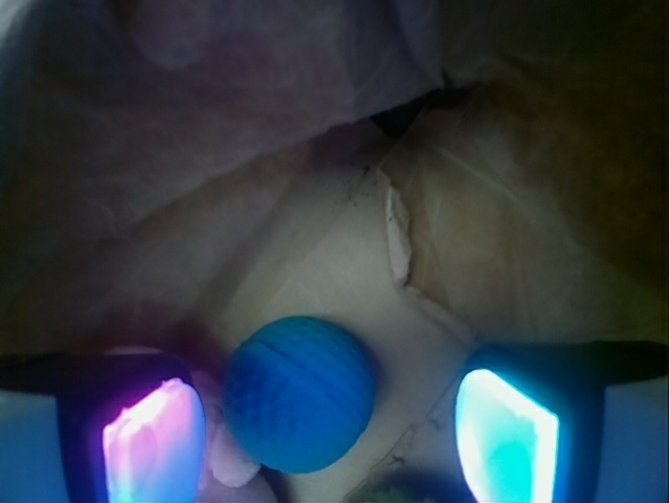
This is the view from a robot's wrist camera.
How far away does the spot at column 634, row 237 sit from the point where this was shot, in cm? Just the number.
10.4

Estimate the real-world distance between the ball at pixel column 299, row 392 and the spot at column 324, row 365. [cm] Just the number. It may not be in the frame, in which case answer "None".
0.9

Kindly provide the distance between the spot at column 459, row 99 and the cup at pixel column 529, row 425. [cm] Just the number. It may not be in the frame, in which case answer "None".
None

